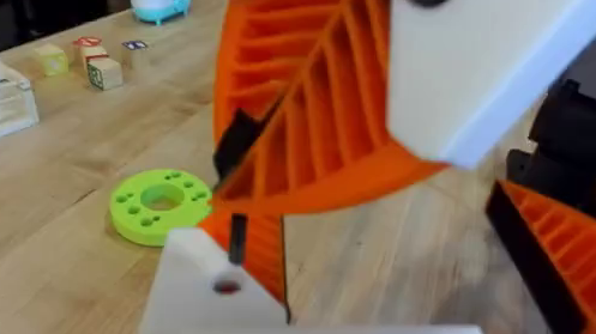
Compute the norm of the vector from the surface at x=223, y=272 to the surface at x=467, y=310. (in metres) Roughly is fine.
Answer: 0.30m
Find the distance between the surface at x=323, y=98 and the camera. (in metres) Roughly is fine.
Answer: 0.12m
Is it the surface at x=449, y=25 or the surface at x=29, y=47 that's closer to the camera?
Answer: the surface at x=449, y=25
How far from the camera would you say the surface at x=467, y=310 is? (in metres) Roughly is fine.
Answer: 0.36m
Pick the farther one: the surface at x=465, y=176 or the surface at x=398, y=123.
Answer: the surface at x=465, y=176
